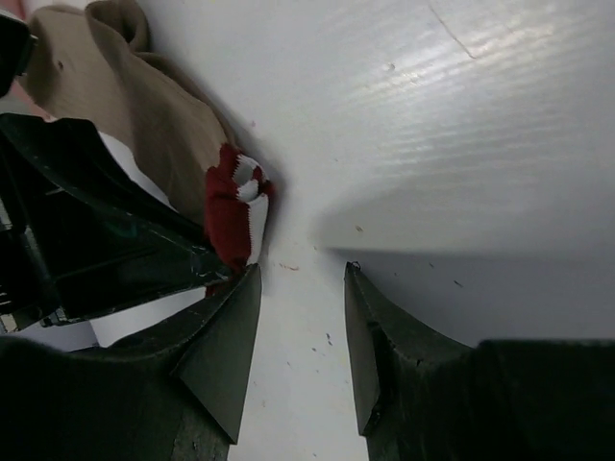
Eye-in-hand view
How far does the TCP still need to travel forward to reach the level of the plain tan-brown ribbed fabric sock (cm)? A rough figure will do.
About 9 centimeters
Where is the plain tan-brown ribbed fabric sock left-right relative to the gripper fingers, and how far (cm)? A rough figure will do.
Left: 8 centimeters
